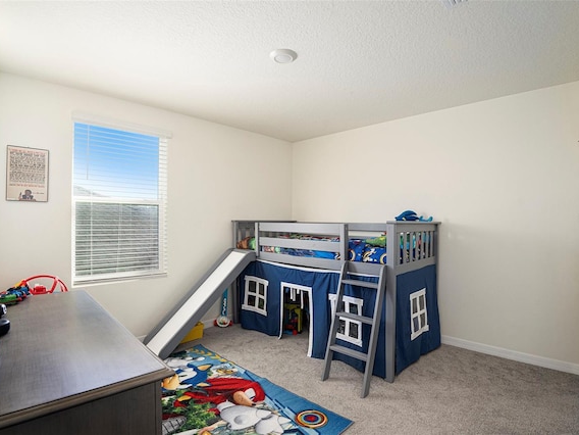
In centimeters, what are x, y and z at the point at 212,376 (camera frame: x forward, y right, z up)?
(264, -62, -127)

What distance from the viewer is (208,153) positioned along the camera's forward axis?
387 centimetres

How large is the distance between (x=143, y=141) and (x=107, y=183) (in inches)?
22.1

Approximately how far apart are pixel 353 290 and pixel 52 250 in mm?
2601

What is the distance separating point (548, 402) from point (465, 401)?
0.57 m

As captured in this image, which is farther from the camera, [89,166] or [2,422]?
[89,166]

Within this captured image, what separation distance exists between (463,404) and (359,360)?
0.79 metres

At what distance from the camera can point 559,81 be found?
8.89ft

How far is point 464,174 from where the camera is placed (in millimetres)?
3287

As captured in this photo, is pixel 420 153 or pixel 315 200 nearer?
pixel 420 153

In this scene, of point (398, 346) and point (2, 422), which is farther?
point (398, 346)

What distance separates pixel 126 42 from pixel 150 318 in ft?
8.33

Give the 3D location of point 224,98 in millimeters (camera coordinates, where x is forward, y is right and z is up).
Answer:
(3140, -619, 1134)

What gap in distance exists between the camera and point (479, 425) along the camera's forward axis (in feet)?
6.65

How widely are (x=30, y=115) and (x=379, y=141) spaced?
11.2ft

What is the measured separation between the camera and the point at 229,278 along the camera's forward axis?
3476 millimetres

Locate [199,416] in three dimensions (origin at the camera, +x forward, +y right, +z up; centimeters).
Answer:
(211, -58, -127)

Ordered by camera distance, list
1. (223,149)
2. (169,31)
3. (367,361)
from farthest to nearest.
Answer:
(223,149) → (367,361) → (169,31)

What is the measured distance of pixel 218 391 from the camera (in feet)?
7.90

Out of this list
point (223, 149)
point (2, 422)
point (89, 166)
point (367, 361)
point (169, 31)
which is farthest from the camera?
point (223, 149)

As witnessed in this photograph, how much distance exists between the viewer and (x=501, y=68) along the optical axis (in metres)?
2.50

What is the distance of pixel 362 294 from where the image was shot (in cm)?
283

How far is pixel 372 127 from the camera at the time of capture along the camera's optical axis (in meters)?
3.98
